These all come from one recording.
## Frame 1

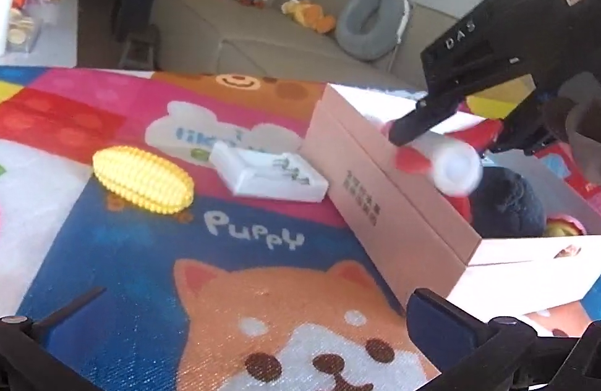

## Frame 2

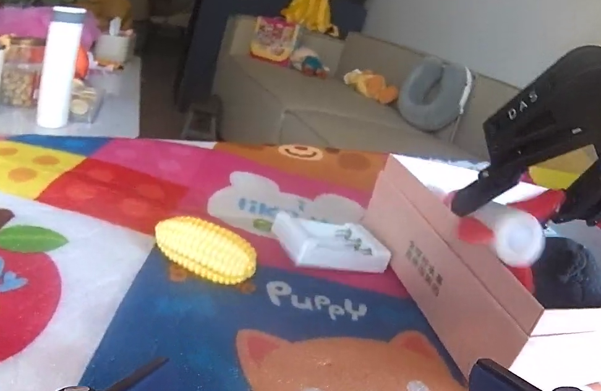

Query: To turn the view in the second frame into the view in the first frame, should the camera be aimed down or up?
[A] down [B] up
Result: A
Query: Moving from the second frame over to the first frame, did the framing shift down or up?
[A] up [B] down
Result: B
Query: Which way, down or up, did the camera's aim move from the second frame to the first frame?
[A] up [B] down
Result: B
